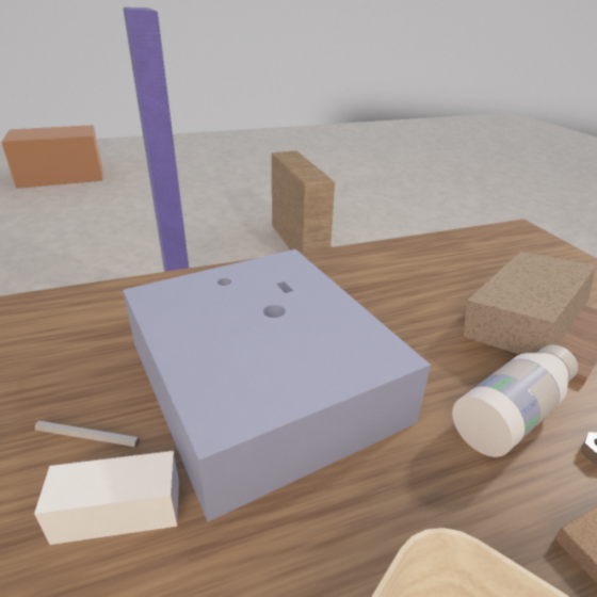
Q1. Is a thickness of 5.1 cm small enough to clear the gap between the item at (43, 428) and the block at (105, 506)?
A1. no

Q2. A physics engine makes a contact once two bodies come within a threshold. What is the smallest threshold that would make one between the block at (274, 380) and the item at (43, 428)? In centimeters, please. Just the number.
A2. 2.1

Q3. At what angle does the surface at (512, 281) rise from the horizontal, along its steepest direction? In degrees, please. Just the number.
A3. 9

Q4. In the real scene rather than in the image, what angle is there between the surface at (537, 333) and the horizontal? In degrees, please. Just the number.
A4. 90

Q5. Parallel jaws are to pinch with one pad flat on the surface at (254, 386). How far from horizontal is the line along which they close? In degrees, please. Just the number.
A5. 90

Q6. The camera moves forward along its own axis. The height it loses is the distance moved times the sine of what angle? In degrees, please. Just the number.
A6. 33

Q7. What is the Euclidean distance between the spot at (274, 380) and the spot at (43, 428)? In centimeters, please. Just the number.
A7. 16.8

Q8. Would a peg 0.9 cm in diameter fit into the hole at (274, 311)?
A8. yes

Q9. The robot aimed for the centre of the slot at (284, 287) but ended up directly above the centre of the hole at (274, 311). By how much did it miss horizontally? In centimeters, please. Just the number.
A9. 3.5

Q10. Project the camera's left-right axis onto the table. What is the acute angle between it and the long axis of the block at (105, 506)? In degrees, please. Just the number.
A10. 10

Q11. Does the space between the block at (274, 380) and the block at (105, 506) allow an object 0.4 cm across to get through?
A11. yes

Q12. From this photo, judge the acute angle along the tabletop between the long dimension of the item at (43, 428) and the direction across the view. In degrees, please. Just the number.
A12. 10

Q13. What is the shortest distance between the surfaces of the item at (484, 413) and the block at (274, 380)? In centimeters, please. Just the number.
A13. 2.1

